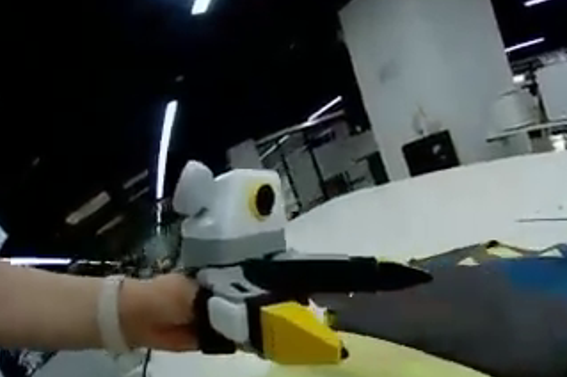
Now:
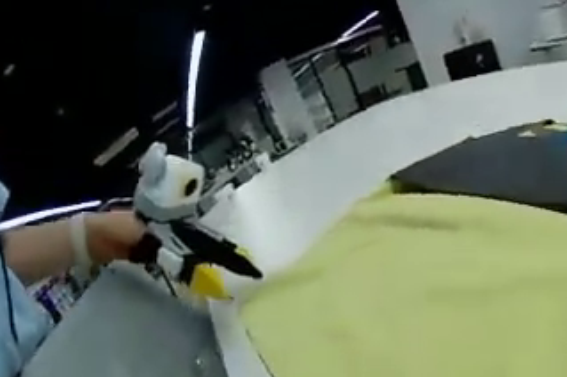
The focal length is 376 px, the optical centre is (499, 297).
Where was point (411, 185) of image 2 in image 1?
[346, 327]
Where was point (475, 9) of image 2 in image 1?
[433, 98]
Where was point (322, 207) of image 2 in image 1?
hidden
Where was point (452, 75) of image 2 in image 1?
[410, 168]
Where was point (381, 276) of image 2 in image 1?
out of view
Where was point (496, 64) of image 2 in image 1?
[453, 157]
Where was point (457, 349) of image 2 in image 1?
out of view
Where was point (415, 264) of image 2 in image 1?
out of view
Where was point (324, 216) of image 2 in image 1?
hidden
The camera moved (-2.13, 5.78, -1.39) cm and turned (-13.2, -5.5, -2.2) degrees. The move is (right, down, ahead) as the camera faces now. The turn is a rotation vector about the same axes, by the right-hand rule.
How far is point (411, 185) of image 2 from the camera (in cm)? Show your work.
Match in image 1: (346, 327)
Lens distortion: too large to triangulate
Estimated depth ≈ 39.3 cm
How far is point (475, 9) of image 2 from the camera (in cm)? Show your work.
Match in image 1: (433, 98)
Lens distortion: too large to triangulate
Estimated depth ≈ 224.5 cm
